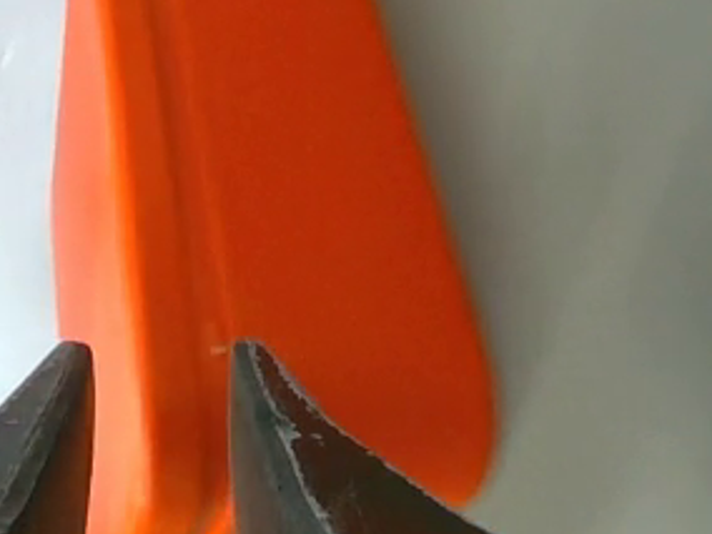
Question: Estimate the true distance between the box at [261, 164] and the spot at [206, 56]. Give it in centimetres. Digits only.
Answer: 3.1

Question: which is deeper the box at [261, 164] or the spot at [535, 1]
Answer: box at [261, 164]

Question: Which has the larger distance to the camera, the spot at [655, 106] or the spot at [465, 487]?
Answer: spot at [465, 487]

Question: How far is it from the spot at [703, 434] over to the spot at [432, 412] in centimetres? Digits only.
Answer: 5.8

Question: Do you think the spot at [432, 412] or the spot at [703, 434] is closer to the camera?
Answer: spot at [703, 434]

